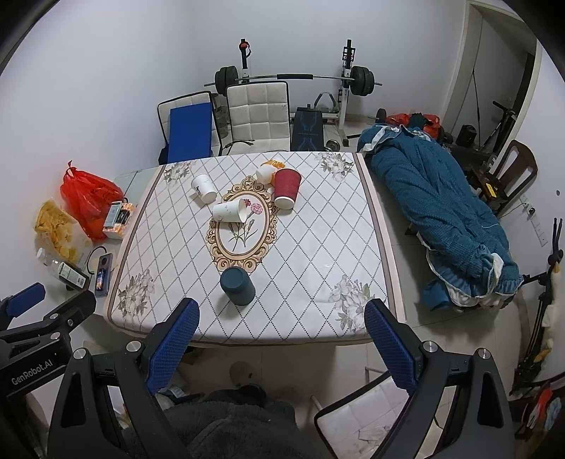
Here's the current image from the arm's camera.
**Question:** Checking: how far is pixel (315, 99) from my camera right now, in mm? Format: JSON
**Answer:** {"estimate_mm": 2054}

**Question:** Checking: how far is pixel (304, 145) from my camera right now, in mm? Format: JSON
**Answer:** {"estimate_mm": 1756}

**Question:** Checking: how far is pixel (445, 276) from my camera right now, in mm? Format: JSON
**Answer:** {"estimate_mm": 901}

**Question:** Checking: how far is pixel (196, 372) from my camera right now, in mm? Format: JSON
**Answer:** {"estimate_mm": 1012}

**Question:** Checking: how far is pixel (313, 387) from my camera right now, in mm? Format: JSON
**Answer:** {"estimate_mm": 952}

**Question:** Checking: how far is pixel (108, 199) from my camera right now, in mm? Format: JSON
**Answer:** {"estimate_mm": 645}

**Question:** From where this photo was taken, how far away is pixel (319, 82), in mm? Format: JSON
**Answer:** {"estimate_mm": 1875}

